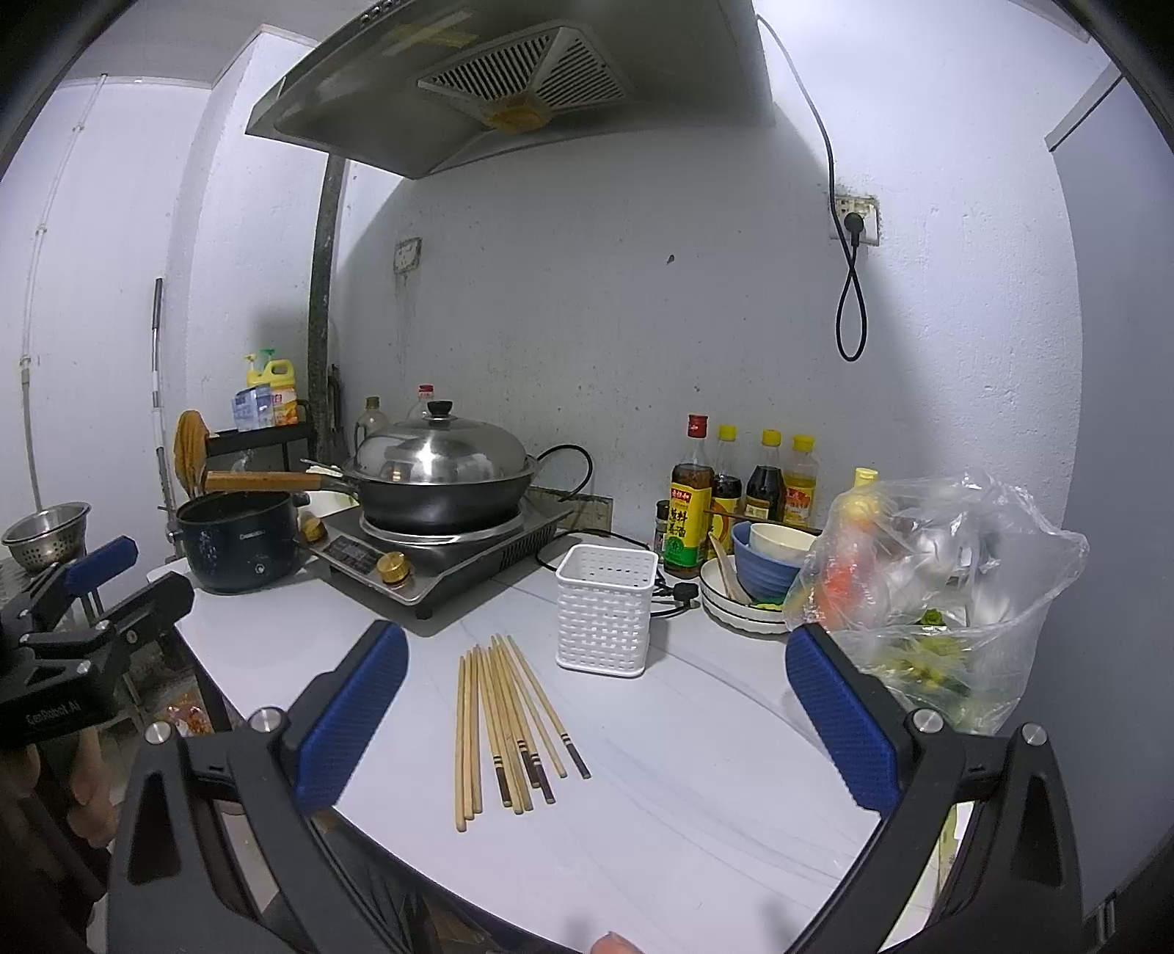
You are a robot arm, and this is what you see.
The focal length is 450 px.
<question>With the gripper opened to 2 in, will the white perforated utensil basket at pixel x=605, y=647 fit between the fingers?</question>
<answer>No</answer>
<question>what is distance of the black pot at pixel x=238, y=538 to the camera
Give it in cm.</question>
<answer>52.1 cm</answer>
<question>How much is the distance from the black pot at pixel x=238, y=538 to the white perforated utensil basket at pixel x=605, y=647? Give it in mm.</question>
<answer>559 mm</answer>
